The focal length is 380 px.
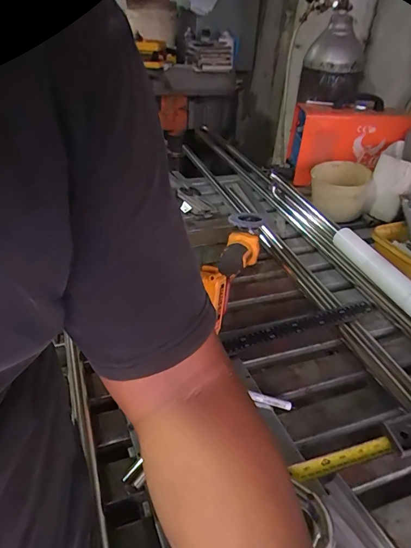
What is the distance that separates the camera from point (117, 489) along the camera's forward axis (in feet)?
1.547

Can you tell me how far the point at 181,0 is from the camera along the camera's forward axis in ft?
6.889

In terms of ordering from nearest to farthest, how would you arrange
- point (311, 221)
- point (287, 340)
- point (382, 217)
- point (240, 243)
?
1. point (287, 340)
2. point (240, 243)
3. point (311, 221)
4. point (382, 217)

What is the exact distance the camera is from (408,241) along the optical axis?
2.662ft

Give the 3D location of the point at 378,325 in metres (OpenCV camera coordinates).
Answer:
(0.335, 0.100, 0.739)

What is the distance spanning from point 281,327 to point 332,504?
29.7 centimetres

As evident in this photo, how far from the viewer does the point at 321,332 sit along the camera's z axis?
674mm

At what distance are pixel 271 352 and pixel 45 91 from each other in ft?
1.781

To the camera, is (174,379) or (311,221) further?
(311,221)

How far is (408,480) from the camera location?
554mm

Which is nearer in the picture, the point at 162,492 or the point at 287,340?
the point at 162,492

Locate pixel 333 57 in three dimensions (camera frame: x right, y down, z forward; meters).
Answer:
(0.416, -0.703, 1.239)

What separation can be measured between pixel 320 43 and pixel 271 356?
115.5 centimetres

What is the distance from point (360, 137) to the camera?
125.0 cm

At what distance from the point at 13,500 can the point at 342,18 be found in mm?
1455

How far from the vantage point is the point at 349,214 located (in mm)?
1114

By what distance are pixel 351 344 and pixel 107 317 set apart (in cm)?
51.9

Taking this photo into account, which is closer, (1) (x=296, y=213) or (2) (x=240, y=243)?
(2) (x=240, y=243)

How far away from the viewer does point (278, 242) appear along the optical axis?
0.918 metres

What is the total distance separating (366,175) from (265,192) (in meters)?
0.292

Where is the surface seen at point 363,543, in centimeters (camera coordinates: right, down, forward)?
(17.2, 29.3, 41.4)

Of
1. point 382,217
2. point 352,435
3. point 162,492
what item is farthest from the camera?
point 382,217

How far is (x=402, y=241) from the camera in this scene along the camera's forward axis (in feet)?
2.719
